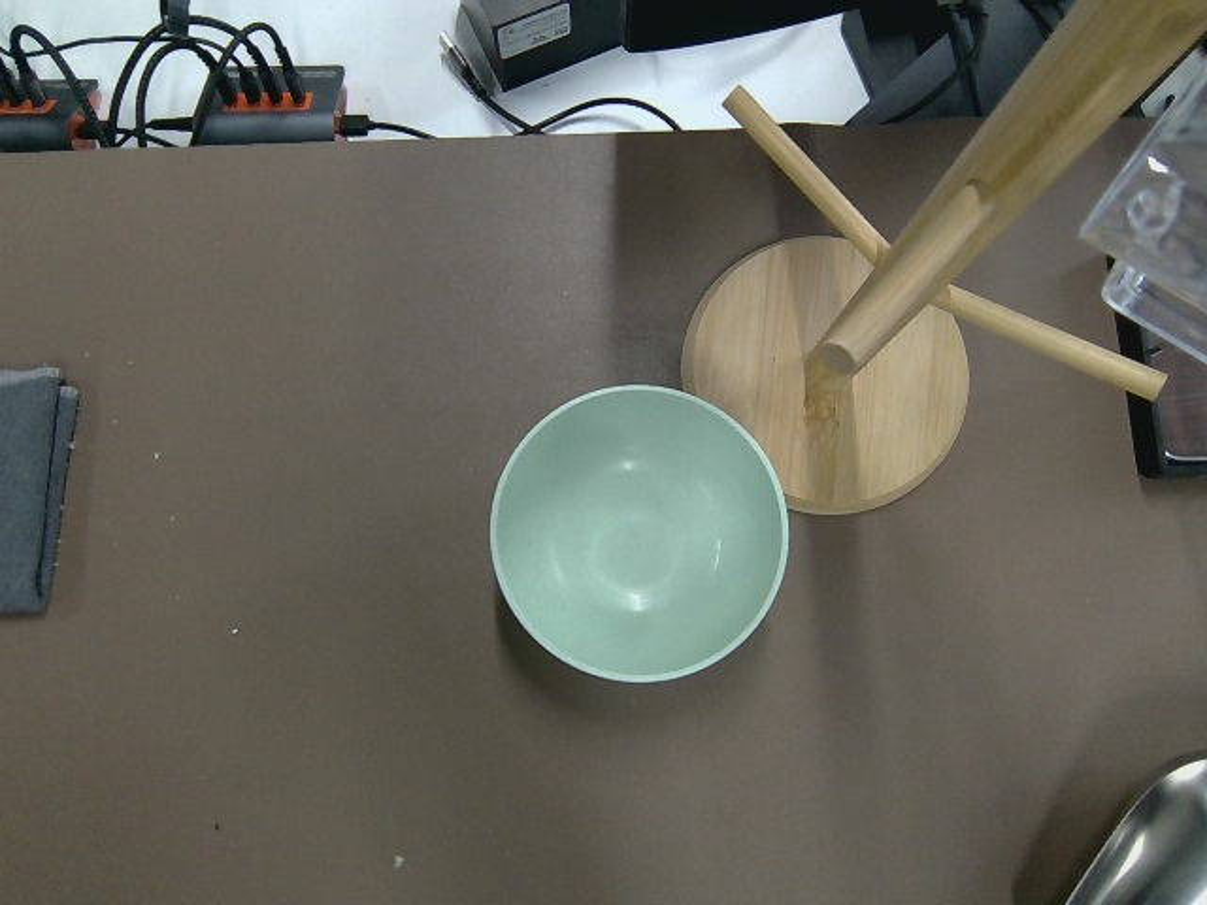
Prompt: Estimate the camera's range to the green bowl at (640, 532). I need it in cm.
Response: 44 centimeters

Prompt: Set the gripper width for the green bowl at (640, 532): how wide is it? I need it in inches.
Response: 5 inches

